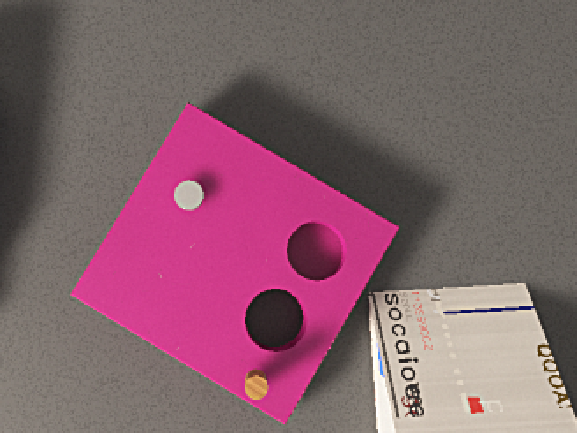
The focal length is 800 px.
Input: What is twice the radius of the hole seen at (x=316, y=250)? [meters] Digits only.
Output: 0.03
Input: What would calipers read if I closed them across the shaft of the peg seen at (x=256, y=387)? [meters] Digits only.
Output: 0.01
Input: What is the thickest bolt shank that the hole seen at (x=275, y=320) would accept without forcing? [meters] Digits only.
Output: 0.03
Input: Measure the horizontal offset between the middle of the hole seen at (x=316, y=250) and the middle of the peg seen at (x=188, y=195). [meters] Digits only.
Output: 0.06
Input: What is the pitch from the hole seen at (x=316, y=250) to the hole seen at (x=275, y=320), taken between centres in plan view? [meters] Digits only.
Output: 0.04
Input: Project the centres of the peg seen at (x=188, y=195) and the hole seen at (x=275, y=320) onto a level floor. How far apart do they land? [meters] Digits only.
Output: 0.07
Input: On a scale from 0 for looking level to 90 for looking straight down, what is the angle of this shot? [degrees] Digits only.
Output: 85
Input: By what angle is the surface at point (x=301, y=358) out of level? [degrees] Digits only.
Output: 0
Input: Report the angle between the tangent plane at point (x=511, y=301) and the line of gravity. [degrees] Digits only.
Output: 50
